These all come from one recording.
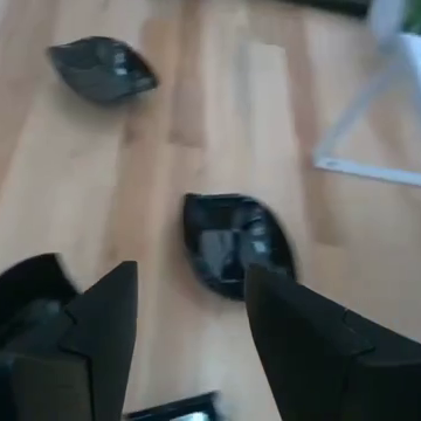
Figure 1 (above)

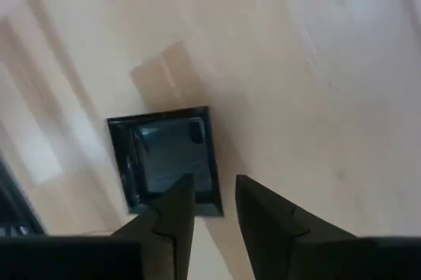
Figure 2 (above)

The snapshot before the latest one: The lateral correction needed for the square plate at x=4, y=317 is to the left.
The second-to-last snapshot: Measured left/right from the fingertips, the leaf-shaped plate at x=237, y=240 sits 5 cm to the right.
